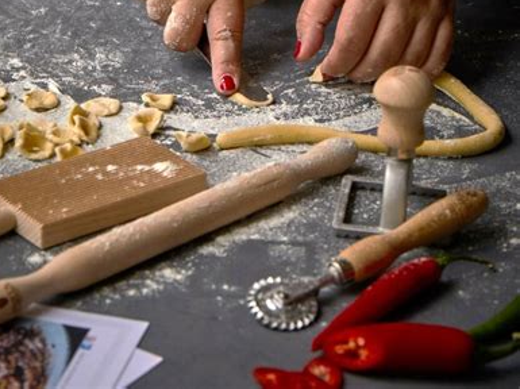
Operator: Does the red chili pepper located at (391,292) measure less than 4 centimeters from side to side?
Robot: yes
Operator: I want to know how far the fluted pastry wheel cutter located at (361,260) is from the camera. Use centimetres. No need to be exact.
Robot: Around 97 centimeters.
